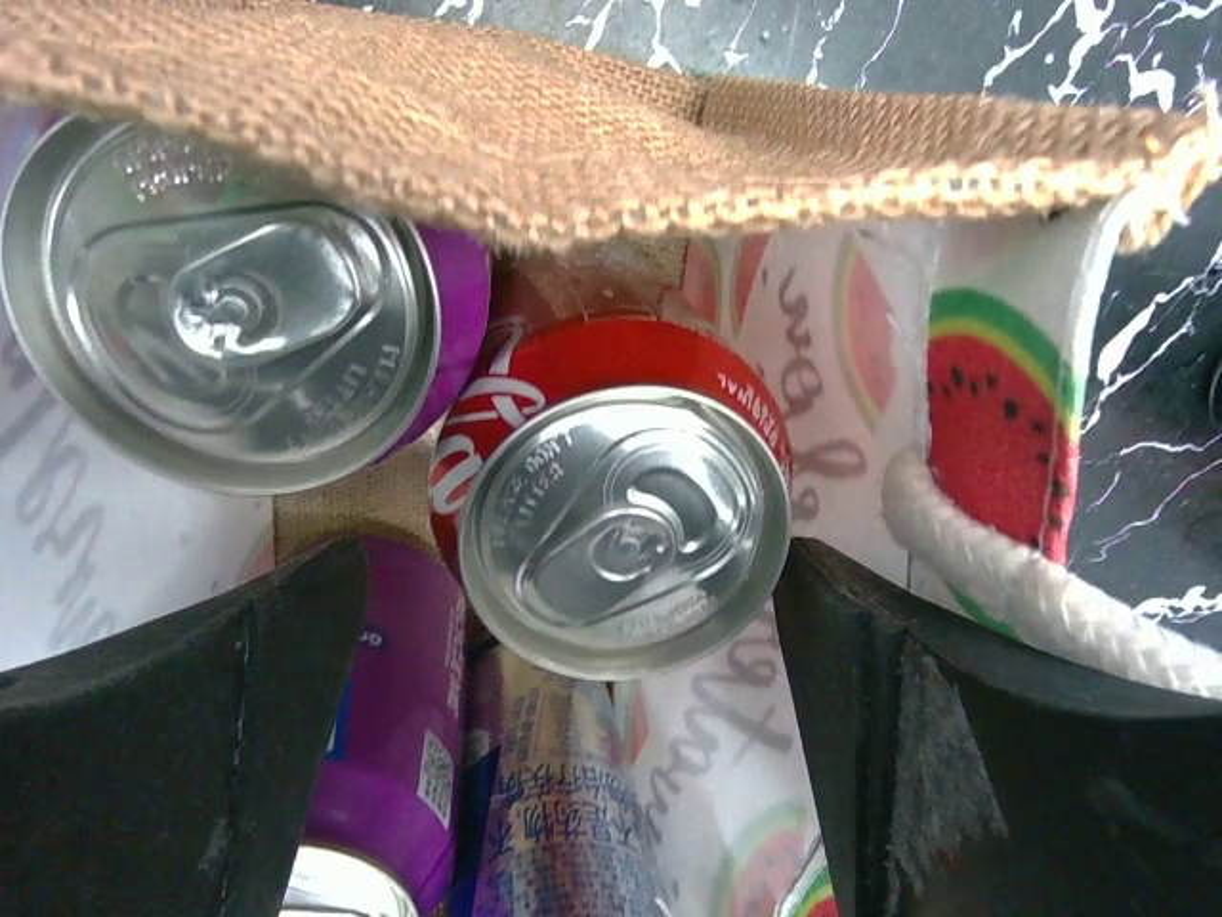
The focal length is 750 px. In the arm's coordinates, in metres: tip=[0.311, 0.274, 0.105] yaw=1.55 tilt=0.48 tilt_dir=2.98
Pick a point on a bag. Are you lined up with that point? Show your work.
Bag: at (524, 142)
Where the gripper would land: (571, 550)
Error right in the picture ≈ -0.007 m
Error up in the picture ≈ 0.075 m
Picture right, in the arm's axes = (cos(yaw), sin(yaw)) = (cos(1.55), sin(1.55)) = (0.021, 1.000)
Picture up, in the arm's axes = (-sin(yaw), cos(yaw)) = (-1.000, 0.021)
Move = error right × picture right + error up × picture up = -0.007 × (0.021, 1.000) + 0.075 × (-1.000, 0.021) = (-0.075, -0.005) m
Target = tip + move = (0.311, 0.274) + (-0.075, -0.005) = (0.236, 0.269) m
Length of the move = √((-0.075)² + (-0.005)²) = 0.075 m
Lined up (within 0.02 m)? 0.075 ≥ 0.02, so no
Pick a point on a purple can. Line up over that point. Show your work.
Purple can: at (384, 810)
Where the gripper would land: (571, 550)
Error right in the picture ≈ -0.039 m
Error up in the picture ≈ -0.050 m
Picture right, in the arm's axes = (cos(yaw), sin(yaw)) = (cos(1.55), sin(1.55)) = (0.021, 1.000)
Picture up, in the arm's axes = (-sin(yaw), cos(yaw)) = (-1.000, 0.021)
Move = error right × picture right + error up × picture up = -0.039 × (0.021, 1.000) + (-0.050) × (-1.000, 0.021) = (0.049, -0.040) m
Target = tip + move = (0.311, 0.274) + (0.049, -0.040) = (0.360, 0.234) m
Length of the move = √(0.049² + (-0.040)²) = 0.063 m
Lined up to begin with (within 0.02 m)? 0.063 ≥ 0.02, so no
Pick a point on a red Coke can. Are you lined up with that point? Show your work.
Red Coke can: at (608, 478)
Where the gripper would land: (571, 550)
Error right in the picture ≈ 0.004 m
Error up in the picture ≈ 0.028 m
Picture right, in the arm's axes = (cos(yaw), sin(yaw)) = (cos(1.55), sin(1.55)) = (0.021, 1.000)
Picture up, in the arm's axes = (-sin(yaw), cos(yaw)) = (-1.000, 0.021)
Move = error right × picture right + error up × picture up = 0.004 × (0.021, 1.000) + 0.028 × (-1.000, 0.021) = (-0.028, 0.005) m
Target = tip + move = (0.311, 0.274) + (-0.028, 0.005) = (0.283, 0.279) m
Length of the move = √((-0.028)² + 0.005²) = 0.028 m
Lined up (within 0.02 m)? 0.028 ≥ 0.02, so no
